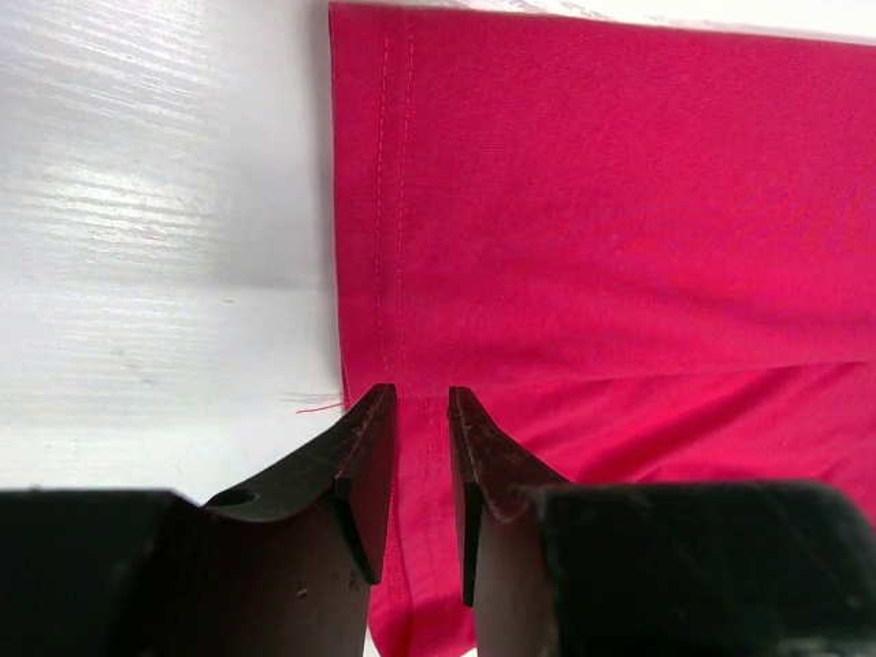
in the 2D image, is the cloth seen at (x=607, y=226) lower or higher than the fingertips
In the 2D image, the cloth seen at (x=607, y=226) appears higher than the fingertips.

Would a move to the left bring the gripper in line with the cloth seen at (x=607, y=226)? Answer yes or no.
no

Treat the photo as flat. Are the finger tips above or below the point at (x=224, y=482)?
In the photo, the finger tips are above the point at (x=224, y=482).

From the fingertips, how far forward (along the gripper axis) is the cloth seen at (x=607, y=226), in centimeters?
6.2 centimeters in the pointing direction.

